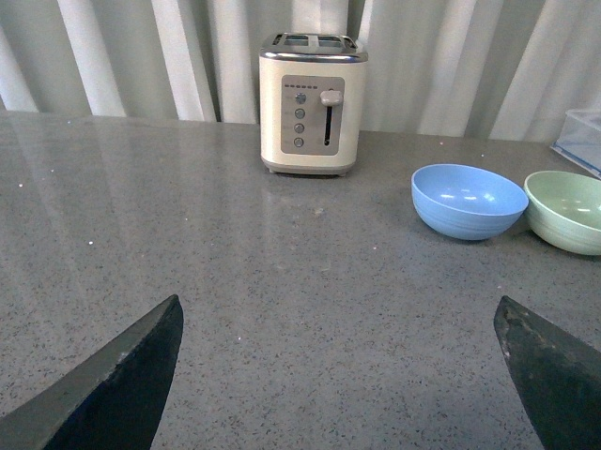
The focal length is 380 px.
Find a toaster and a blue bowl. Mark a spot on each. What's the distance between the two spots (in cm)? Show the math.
Toaster: at (312, 74), depth ≈ 48.5 cm
Blue bowl: at (470, 203), depth ≈ 49.4 cm
Gap across the image ≈ 26.9 cm
Depth gap = 49.4 - 48.5 = 0.9 cm
Straight-line distance = √(gap across the image² + depth gap²) = √(26.9² + 0.9²) = 26.9 cm
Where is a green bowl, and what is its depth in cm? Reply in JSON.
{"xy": [577, 197], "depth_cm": 49.5}
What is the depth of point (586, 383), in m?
0.072
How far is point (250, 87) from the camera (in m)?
0.755
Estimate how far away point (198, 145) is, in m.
0.685
